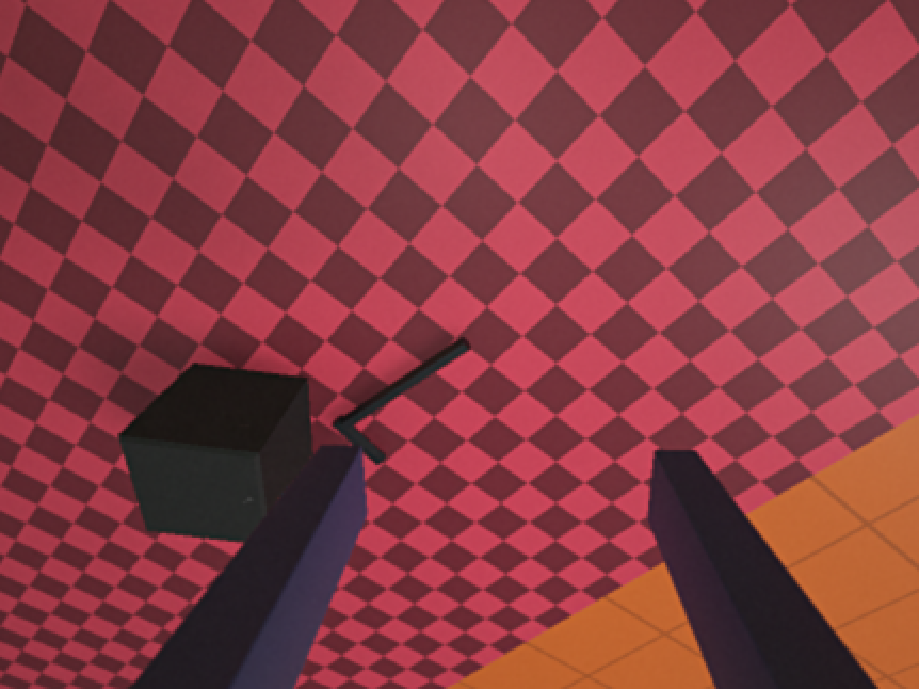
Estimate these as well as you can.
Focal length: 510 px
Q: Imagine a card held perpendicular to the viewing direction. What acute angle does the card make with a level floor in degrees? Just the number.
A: 31
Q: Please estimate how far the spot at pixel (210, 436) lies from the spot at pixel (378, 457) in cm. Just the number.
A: 5
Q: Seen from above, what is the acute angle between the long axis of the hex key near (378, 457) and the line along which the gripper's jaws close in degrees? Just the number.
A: 37
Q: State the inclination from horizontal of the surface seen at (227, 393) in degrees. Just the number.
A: 90
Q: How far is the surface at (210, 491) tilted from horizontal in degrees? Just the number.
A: 0
